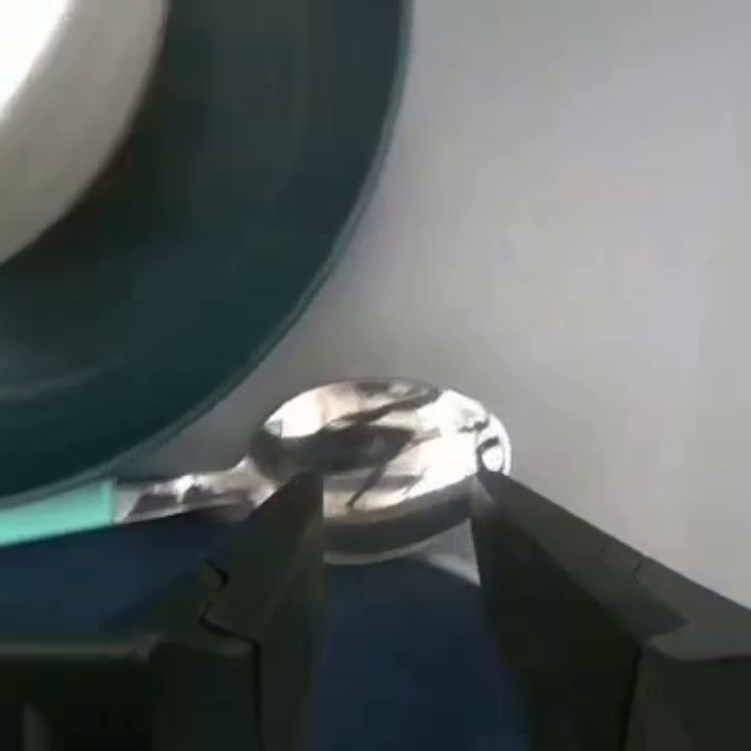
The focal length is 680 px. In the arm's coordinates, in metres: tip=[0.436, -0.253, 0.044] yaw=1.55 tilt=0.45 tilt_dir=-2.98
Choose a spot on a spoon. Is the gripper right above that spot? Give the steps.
Spoon: at (395, 439)
Going straight down, the gripper lands at: (398, 481)
Error right in the picture ≈ 0.000 m
Error up in the picture ≈ 0.009 m
Picture right, in the arm's axes = (cos(yaw), sin(yaw)) = (cos(1.55), sin(1.55)) = (0.021, 1.000)
Picture up, in the arm's axes = (-sin(yaw), cos(yaw)) = (-1.000, 0.021)
Move = error right × picture right + error up × picture up = 0.000 × (0.021, 1.000) + 0.009 × (-1.000, 0.021) = (-0.009, 0.000) m
Goal = tip + move = (0.436, -0.253) + (-0.009, 0.000) = (0.427, -0.253) m
Distance to move = √((-0.009)² + 0.000²) = 0.009 m
Lined up (within 0.02 m)? 0.009 < 0.02, so yes
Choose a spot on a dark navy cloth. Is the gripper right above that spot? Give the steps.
Dark navy cloth: at (412, 685)
Going straight down, the gripper lands at: (398, 481)
Error right in the picture ≈ 0.003 m
Error up in the picture ≈ -0.041 m
Picture right, in the arm's axes = (cos(yaw), sin(yaw)) = (cos(1.55), sin(1.55)) = (0.021, 1.000)
Picture up, in the arm's axes = (-sin(yaw), cos(yaw)) = (-1.000, 0.021)
Move = error right × picture right + error up × picture up = 0.003 × (0.021, 1.000) + (-0.041) × (-1.000, 0.021) = (0.041, 0.002) m
Goal = tip + move = (0.436, -0.253) + (0.041, 0.002) = (0.477, -0.251) m
Distance to move = √(0.041² + 0.002²) = 0.041 m
Lined up (within 0.02 m)? 0.041 ≥ 0.02, so no
